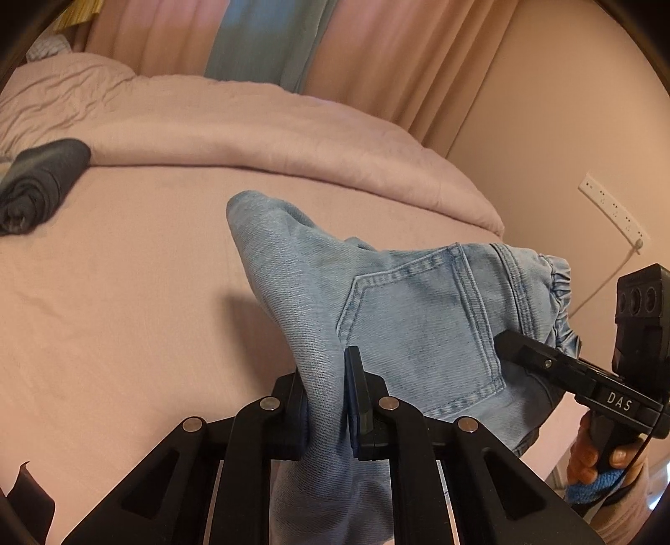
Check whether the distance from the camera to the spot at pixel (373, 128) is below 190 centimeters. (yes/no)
yes
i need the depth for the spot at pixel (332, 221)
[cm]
42.5 centimeters
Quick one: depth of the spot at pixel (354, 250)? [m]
0.155 meters
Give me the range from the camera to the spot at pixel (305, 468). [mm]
79 millimeters
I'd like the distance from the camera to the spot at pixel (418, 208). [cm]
60.1 centimeters
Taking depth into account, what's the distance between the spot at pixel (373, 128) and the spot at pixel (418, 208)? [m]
0.486 meters
